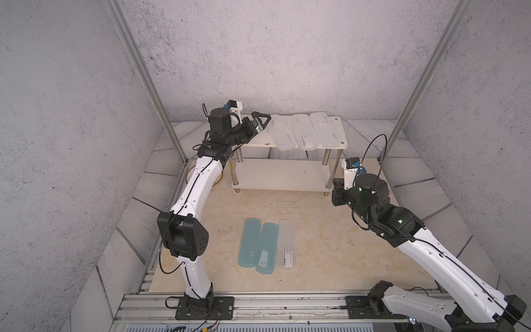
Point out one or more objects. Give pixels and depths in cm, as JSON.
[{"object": "aluminium base rail", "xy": [294, 309], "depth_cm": 75.7}, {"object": "teal pencil case", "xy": [250, 236], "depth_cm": 93.1}]
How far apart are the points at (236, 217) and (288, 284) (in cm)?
37.1
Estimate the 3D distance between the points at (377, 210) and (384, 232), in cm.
5.0
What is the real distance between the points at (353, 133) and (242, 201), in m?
0.700
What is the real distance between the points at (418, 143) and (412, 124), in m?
0.109
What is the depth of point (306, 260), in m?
0.865
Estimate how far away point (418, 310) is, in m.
0.531
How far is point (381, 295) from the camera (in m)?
0.637
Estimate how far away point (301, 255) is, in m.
0.876
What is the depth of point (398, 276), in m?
0.819
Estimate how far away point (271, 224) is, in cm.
96.5
